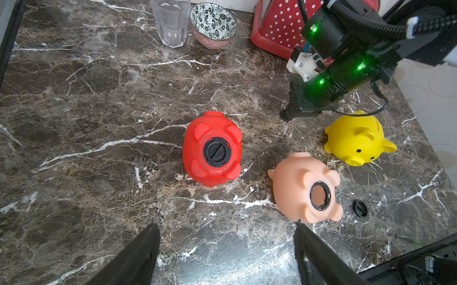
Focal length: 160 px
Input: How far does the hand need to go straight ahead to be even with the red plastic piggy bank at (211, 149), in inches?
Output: 6.0
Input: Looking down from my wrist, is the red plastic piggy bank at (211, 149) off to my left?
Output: yes
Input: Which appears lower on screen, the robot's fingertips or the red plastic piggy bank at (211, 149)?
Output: the robot's fingertips
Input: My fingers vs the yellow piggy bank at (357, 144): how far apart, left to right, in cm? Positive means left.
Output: -27.8
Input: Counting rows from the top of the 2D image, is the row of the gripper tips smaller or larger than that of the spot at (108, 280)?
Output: smaller
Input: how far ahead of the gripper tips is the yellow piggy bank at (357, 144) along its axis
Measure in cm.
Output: 23.8
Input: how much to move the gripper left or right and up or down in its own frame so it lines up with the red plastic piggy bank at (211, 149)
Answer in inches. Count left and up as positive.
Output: (0.9, -1.3)
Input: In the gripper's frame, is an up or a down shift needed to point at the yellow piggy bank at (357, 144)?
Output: down
